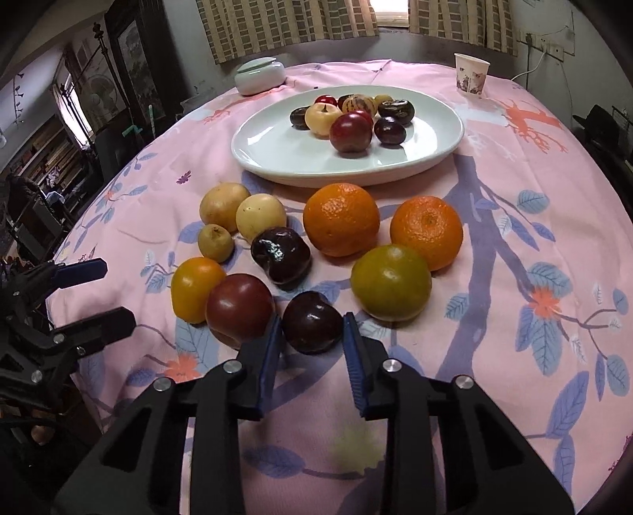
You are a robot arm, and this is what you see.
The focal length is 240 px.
Question: What width must the gripper clear to close on the fruit at (390,281) in m?
Answer: 0.040

Question: Is the paper cup farther from the camera than the fruit at (390,281), or is it the other way around?
Answer: paper cup

Question: How far back from the lens is the white plate in m?
Answer: 0.262

